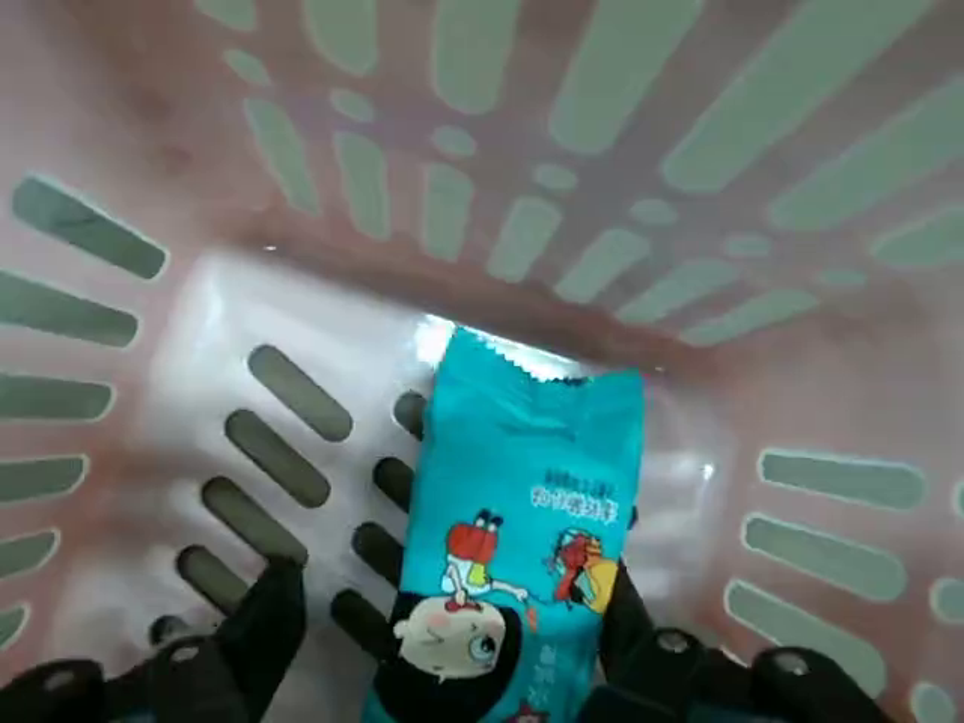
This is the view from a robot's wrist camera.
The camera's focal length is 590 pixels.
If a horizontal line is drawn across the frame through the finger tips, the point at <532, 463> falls above it.
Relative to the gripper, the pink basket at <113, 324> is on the left.
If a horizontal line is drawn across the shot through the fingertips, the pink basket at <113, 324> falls above it.
